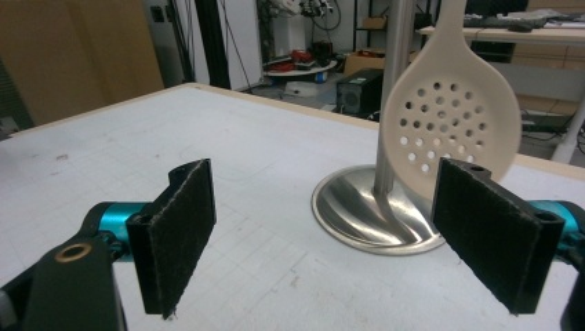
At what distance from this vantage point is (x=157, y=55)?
2279 millimetres

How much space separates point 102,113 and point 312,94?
229.3 cm

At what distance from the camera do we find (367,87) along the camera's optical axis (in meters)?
1.737

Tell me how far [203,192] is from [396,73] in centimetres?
20.4

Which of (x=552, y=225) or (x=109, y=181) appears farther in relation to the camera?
(x=109, y=181)

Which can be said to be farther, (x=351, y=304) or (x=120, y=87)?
(x=120, y=87)

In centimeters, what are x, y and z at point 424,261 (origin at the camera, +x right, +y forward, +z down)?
(10.9, 24.8, 8.0)

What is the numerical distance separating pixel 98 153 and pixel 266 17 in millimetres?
2960

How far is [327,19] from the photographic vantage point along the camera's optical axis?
3499 mm

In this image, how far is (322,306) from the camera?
219mm

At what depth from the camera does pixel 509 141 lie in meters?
0.217

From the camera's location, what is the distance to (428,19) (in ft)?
9.164

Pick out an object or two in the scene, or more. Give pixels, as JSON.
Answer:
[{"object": "spoon", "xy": [453, 117]}]

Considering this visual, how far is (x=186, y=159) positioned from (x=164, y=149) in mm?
57

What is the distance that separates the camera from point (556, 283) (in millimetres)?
223

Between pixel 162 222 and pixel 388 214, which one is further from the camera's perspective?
pixel 388 214

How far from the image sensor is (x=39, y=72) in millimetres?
1569

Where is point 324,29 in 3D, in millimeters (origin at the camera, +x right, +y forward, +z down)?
(387, 3549, -1606)
